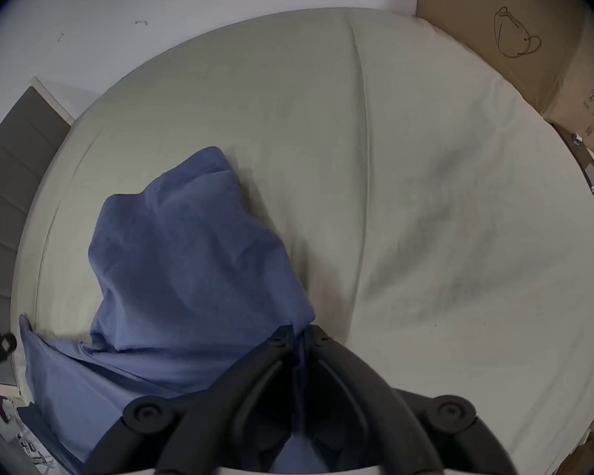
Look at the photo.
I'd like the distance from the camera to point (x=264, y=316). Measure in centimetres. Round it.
11 cm.
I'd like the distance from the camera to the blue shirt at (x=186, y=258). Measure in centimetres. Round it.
13 cm.
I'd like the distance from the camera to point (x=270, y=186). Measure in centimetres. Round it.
14 cm.
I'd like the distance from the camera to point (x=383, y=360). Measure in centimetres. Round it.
10 cm.
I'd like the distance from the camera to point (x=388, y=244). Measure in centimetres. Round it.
12 cm.
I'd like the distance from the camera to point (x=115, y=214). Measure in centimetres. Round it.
15 cm.
